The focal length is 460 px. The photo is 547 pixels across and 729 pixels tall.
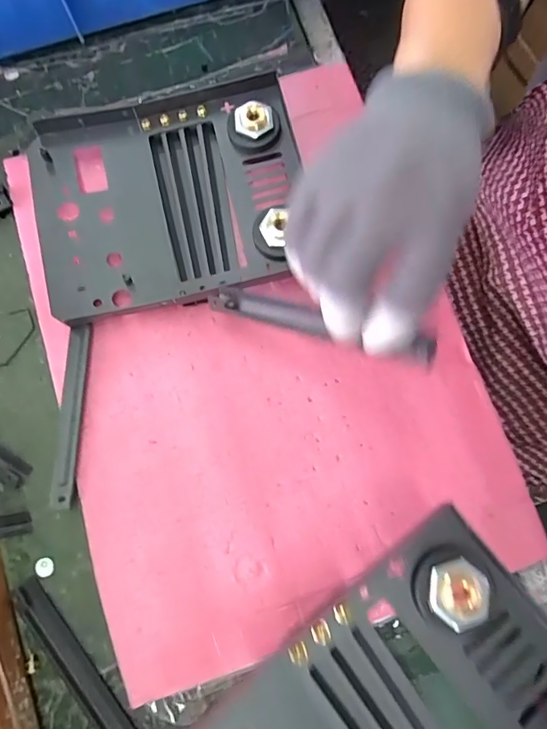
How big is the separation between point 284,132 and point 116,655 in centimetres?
36.7

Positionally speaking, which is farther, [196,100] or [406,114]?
[196,100]

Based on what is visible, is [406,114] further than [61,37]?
No

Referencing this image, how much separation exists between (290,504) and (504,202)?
23.7cm

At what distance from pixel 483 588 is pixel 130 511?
207 mm

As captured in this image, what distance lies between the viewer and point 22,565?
0.297 metres

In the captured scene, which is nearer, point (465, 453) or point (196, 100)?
point (465, 453)

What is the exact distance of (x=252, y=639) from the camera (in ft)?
0.914

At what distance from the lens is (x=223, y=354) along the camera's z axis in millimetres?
318

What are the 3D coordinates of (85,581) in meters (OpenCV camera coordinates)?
(-0.122, 0.140, 0.295)

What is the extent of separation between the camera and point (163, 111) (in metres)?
0.338

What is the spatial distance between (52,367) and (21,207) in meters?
0.128

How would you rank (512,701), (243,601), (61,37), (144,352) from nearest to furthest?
1. (512,701)
2. (243,601)
3. (144,352)
4. (61,37)

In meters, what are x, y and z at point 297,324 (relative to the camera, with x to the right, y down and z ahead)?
(0.014, -0.023, 0.261)

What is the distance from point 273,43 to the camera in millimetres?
370

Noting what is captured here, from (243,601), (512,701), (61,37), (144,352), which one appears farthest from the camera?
(61,37)

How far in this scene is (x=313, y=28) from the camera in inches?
14.96

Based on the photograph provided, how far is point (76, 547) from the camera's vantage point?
29.8 cm

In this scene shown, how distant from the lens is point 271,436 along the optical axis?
308mm

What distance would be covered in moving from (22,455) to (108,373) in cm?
8.0

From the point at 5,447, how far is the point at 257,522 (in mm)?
178

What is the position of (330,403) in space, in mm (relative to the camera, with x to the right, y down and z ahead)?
(39, 27, 312)

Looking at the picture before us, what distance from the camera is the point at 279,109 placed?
33.5 centimetres
